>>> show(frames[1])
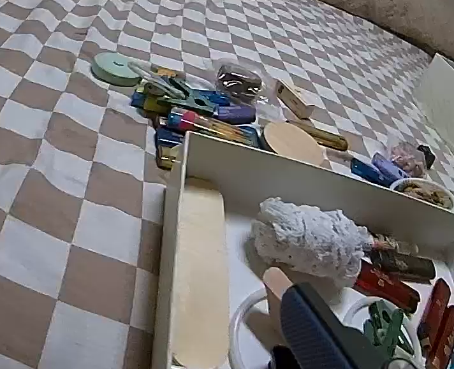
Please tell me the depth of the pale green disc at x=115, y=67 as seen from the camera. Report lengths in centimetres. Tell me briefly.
Approximately 36.9 cm.
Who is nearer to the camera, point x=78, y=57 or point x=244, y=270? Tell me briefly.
Point x=244, y=270 is nearer.
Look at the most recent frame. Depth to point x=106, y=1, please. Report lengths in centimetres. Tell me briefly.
Point x=106, y=1 sits about 50.4 cm away.
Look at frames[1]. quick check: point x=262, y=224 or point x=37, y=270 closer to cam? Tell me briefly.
Point x=37, y=270 is closer.
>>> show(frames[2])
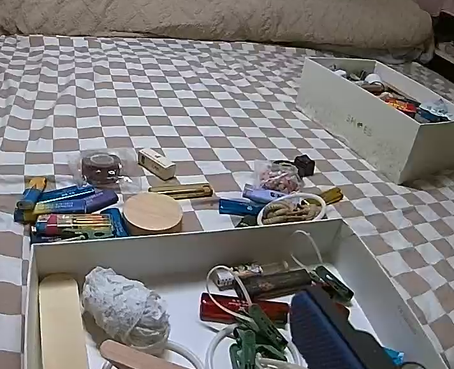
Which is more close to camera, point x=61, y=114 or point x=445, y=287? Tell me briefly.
Point x=445, y=287 sits closer.
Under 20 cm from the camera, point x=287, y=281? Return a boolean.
false
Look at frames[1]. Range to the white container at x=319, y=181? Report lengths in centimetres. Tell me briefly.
That's 29.5 cm.
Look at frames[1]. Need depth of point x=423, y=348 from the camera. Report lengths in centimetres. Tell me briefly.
Roughly 27.3 cm.
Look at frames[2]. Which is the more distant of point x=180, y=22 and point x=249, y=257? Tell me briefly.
Probably point x=180, y=22.
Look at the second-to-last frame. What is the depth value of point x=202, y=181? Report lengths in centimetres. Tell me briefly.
Roughly 28.0 cm from the viewpoint.
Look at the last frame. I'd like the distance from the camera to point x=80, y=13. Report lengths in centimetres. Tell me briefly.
Close to 99.7 cm.
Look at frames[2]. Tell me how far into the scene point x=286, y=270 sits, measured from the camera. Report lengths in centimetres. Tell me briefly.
Its depth is about 39.2 cm.
